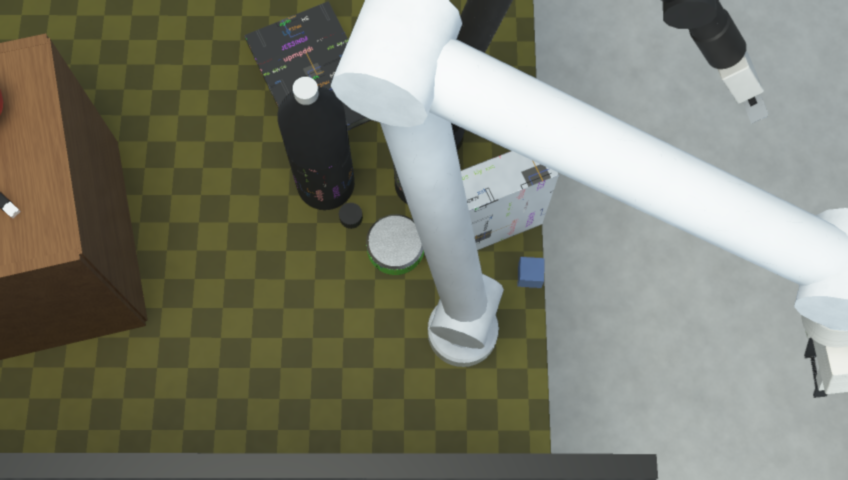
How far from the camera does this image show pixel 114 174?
1504 millimetres

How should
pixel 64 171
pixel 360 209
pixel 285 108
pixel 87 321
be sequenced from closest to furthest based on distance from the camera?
pixel 64 171 < pixel 285 108 < pixel 87 321 < pixel 360 209

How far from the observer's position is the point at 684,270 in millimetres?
2213

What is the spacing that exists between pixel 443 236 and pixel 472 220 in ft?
1.15

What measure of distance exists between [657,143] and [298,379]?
2.608ft

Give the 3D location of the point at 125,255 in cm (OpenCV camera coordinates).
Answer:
(-41.6, 2.2, 144.8)

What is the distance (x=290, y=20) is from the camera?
163.9cm

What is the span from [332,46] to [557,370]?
2.875 feet

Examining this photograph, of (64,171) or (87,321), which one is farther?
(87,321)

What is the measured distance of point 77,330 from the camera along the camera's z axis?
1.44 metres

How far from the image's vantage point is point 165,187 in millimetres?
1565

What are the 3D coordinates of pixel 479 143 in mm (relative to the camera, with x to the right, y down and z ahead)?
(85, -148, 1593)

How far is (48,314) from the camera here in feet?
4.42

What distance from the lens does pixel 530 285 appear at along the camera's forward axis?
1510mm

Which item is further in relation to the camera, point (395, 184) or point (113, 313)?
point (395, 184)

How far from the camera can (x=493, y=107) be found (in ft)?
2.54

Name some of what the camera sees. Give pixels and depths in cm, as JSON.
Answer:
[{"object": "cap", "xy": [350, 215], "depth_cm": 153.3}, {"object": "block", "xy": [531, 272], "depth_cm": 149.0}]

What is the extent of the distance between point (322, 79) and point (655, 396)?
0.99 m
